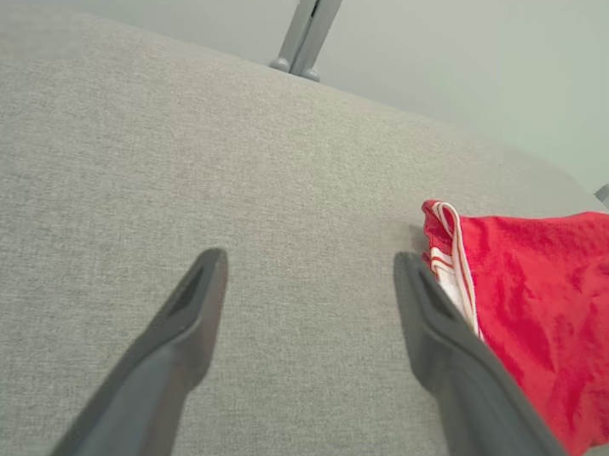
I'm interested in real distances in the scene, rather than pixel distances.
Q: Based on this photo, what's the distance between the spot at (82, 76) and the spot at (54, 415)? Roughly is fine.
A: 0.26 m.
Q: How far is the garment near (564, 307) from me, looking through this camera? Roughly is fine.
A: 0.29 m.
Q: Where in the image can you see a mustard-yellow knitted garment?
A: I can't see the mustard-yellow knitted garment here.
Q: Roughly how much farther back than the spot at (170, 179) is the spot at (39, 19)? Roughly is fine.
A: 0.08 m.
